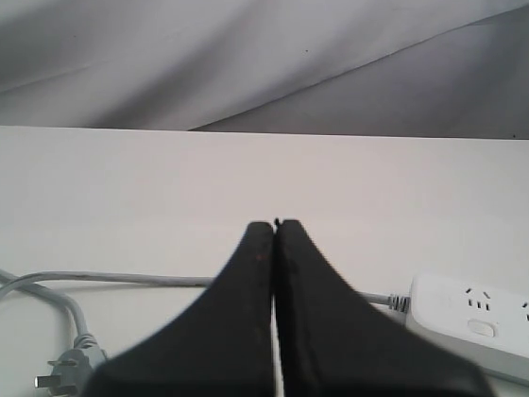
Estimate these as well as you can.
Q1. camera to the power strip @ (498, 325) distance pls
A. 204 millimetres
B. 121 millimetres
C. 343 millimetres
A1. C.

Q2. pointing at the power strip @ (498, 325): required horizontal and vertical move
A. right: 165 millimetres, down: 169 millimetres
B. left: 165 millimetres, down: 169 millimetres
C. left: 165 millimetres, up: 169 millimetres
D. right: 165 millimetres, up: 169 millimetres
A2. A.

